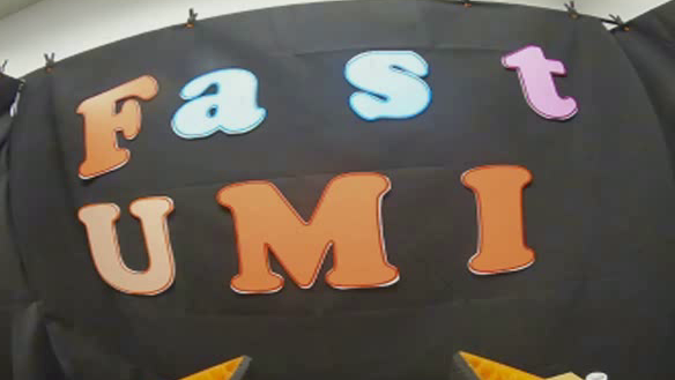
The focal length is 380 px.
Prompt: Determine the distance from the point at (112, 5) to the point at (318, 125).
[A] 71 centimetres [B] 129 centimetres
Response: [B]

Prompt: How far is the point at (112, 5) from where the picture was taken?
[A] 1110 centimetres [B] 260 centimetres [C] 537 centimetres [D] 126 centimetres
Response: [D]

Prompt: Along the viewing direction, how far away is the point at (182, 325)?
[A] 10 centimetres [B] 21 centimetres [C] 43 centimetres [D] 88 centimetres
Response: [D]

